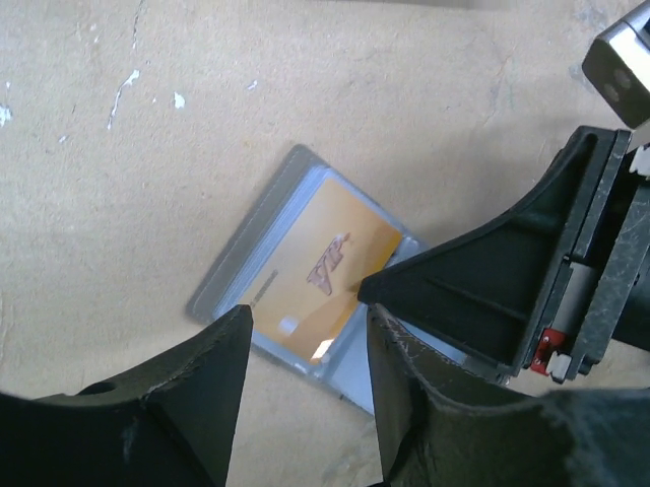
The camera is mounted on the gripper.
[request] Not the length, the width: how wide is the gold card, in cm?
[reply] roughly 5.0 cm
[request] Along whichever side is longest, how long is the gold card, in cm?
[reply] roughly 8.6 cm
[request] Checking: how far is the gold card from my camera right now, in cm?
[reply] roughly 20.5 cm
